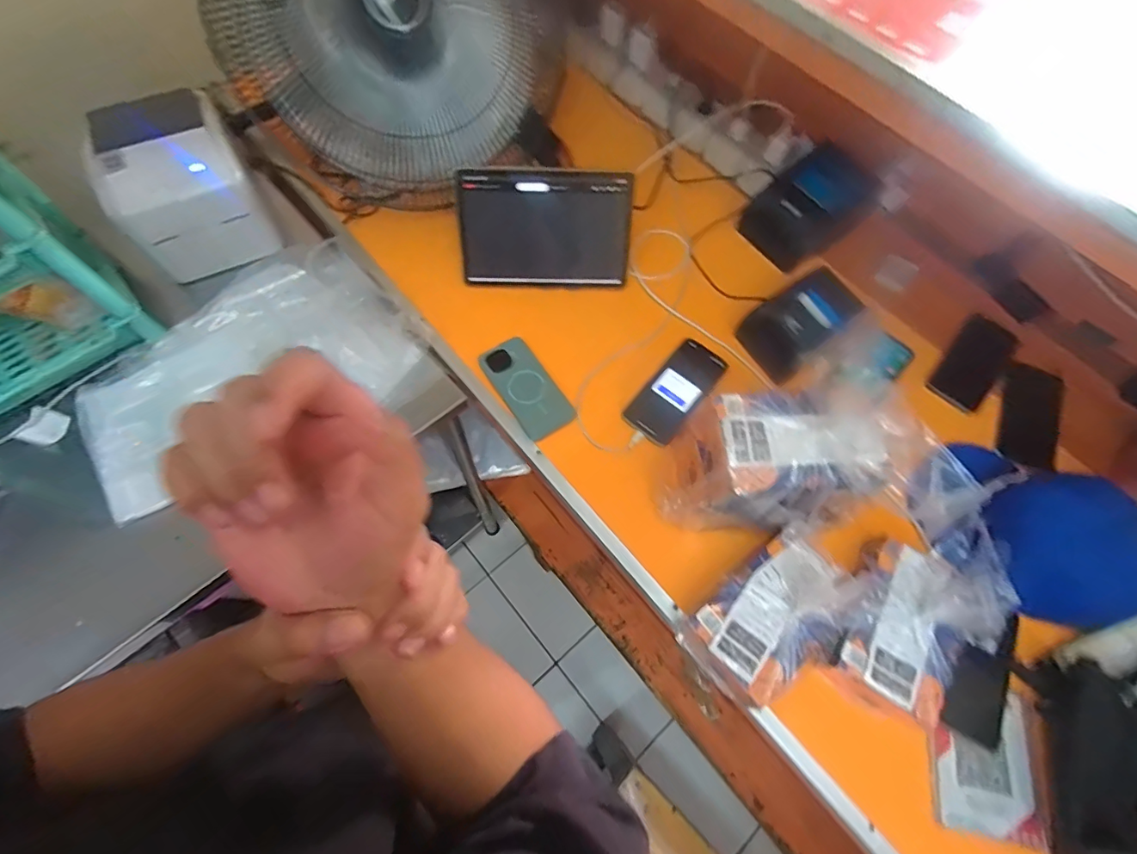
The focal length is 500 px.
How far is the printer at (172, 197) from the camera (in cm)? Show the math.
Opposite edges: (135, 99), (213, 276)
Real size: about 27.7 cm
Apparent size = sqrt((213 - 135)^2 + (276 - 99)^2) = 193 px
Distance from the camera = focal length * real size / apparent size = 500 * 27.7 / 193 = 71.8 cm
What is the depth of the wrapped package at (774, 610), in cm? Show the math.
Opposite edges: (716, 686), (840, 568)
Real size: about 18.6 cm
Apparent size = sqrt((840 - 716)^2 + (686 - 568)^2) = 171 px
Distance from the camera = focal length * real size / apparent size = 500 * 18.6 / 171 = 54.4 cm
